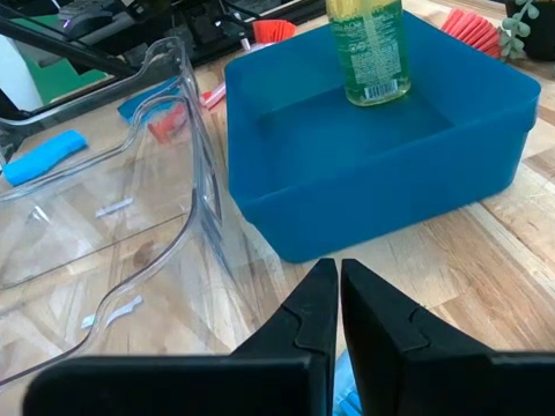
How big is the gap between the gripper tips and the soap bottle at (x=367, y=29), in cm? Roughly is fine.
Approx. 28 centimeters.
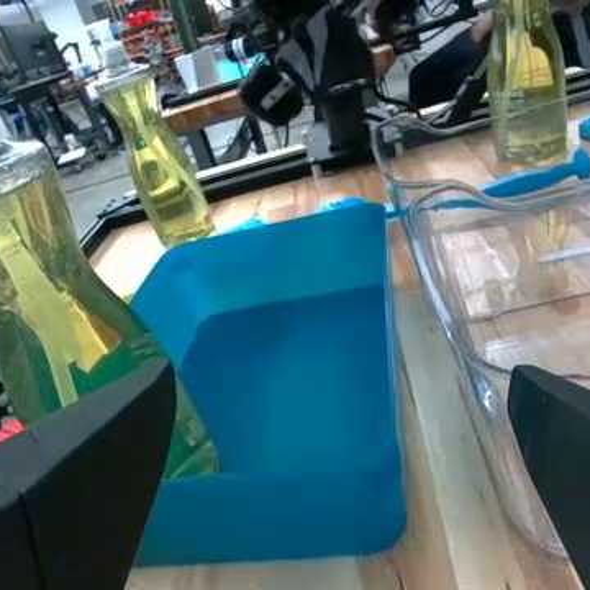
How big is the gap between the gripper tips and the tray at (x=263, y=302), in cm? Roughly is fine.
Approx. 36 centimeters.
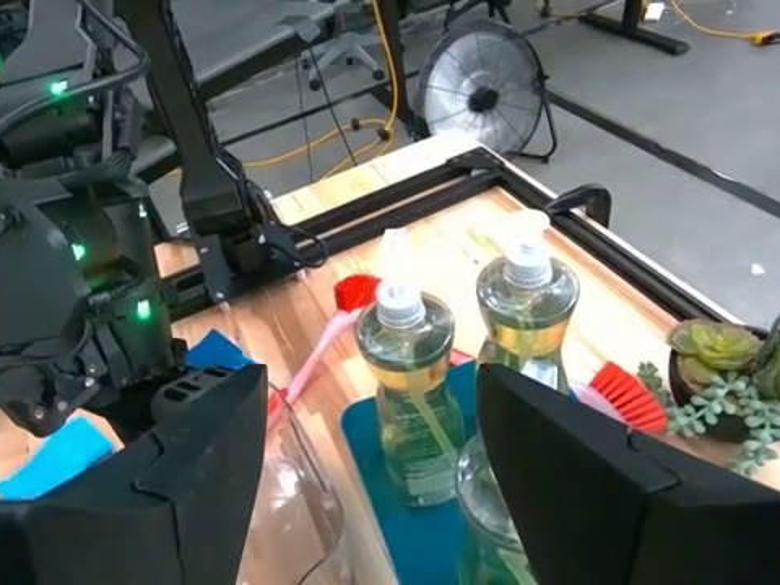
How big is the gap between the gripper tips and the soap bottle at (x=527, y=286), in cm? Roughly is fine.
Approx. 24 centimeters.
